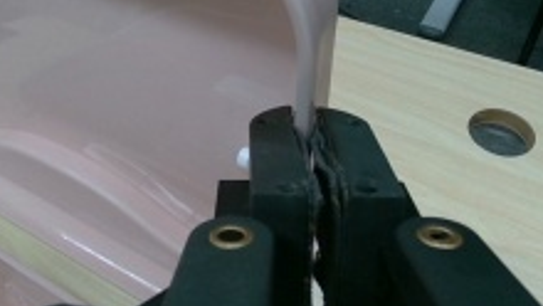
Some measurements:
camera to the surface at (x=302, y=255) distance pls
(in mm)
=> ~80 mm
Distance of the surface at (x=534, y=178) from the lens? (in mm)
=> ~394 mm
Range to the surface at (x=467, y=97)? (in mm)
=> ~447 mm
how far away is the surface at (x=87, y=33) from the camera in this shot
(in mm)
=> ~177 mm
